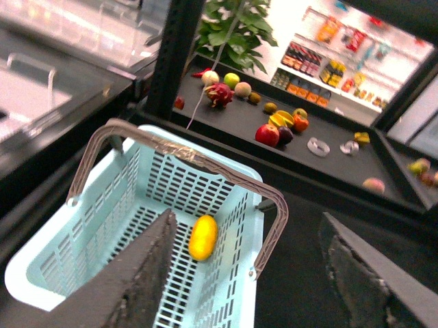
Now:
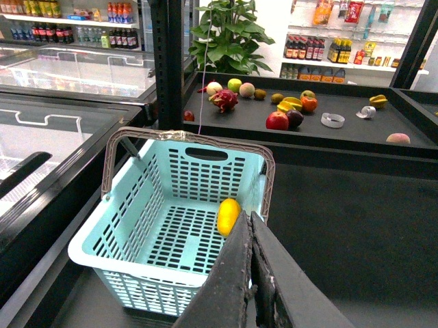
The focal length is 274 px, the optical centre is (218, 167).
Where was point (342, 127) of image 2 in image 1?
[325, 157]
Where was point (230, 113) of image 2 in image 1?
[221, 110]
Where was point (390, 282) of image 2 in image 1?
out of view
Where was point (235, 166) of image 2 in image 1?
[224, 184]
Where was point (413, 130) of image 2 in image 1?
[386, 178]
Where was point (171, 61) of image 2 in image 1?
[180, 42]
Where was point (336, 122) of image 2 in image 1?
[321, 151]
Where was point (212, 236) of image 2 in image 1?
[180, 254]
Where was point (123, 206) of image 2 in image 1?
[90, 211]
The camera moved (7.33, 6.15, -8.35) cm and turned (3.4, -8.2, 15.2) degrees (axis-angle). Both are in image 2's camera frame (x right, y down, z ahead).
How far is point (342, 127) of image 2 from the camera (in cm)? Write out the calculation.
In image 1: (325, 157)
Lens distortion: small
With the camera's turn undone = (325, 157) rotated by (-3.4, 8.2, -15.2) degrees = (367, 138)
Disparity in x = 367 - 342 = 25 px
Pixels from centre = 367 - 218 = 149 px
Depth = (focal length · move right - pixels from centre · move ahead) / disparity = (274 · 7.33 - 149 · (-8.35)) / 25 = (2008.42 - (-1244.15)) / 25 = 3252.57 / 25 = 130.1 cm
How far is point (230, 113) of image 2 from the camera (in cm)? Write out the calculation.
In image 1: (221, 110)
Lens distortion: small
With the camera's turn undone = (221, 110) rotated by (-3.4, 8.2, -15.2) degrees = (247, 122)
Disparity in x = 247 - 230 = 17 px
Pixels from centre = 247 - 218 = 29 px
Depth = (focal length · move right - pixels from centre · move ahead) / disparity = (274 · 7.33 - 29 · (-8.35)) / 17 = (2008.42 - (-242.15)) / 17 = 2250.57 / 17 = 132.4 cm
